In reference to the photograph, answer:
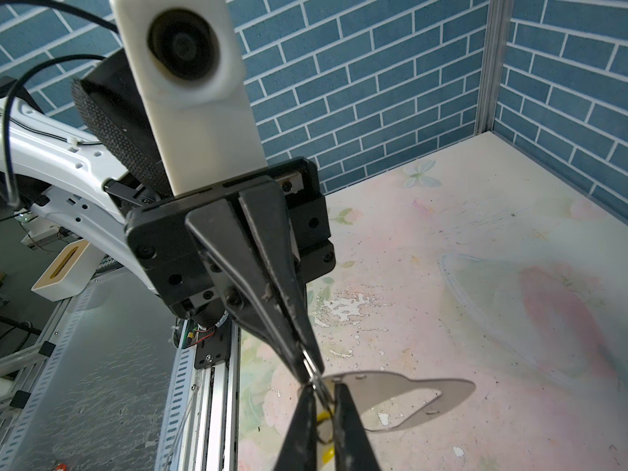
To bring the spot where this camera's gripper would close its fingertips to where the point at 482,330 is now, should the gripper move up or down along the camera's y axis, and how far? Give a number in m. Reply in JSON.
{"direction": "down", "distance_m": 0.083}

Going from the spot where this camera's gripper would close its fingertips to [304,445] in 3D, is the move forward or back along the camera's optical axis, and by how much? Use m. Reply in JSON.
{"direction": "back", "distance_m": 0.027}

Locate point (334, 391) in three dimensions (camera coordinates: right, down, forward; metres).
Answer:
(0.007, 0.050, 0.089)

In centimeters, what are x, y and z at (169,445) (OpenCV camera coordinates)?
(-23.9, 32.5, 43.2)

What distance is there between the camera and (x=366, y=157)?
0.748 meters

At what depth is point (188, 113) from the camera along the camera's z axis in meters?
0.104

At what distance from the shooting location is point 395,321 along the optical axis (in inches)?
17.54

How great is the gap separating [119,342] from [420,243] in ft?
2.318

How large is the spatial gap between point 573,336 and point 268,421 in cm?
46.1

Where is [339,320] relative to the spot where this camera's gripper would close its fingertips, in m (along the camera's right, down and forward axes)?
(0.046, 0.093, 0.388)

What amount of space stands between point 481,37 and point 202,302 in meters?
0.783

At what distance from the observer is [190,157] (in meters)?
0.116

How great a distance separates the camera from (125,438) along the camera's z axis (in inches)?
18.26

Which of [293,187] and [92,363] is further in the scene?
[92,363]

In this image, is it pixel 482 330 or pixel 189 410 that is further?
pixel 189 410

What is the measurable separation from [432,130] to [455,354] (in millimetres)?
567

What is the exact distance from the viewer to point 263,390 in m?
0.443

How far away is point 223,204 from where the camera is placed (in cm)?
11.2

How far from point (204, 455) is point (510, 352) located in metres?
0.484

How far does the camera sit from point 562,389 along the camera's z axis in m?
0.321

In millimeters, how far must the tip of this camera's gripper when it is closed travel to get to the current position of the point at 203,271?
77

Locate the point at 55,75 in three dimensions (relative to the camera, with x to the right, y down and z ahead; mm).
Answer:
(-488, -282, 532)

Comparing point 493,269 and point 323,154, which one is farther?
point 323,154

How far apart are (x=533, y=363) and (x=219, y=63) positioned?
0.474 meters

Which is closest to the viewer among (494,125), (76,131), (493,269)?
(76,131)

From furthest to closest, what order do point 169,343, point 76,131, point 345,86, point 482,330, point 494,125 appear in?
point 494,125, point 345,86, point 169,343, point 482,330, point 76,131

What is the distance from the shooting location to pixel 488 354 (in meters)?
0.371
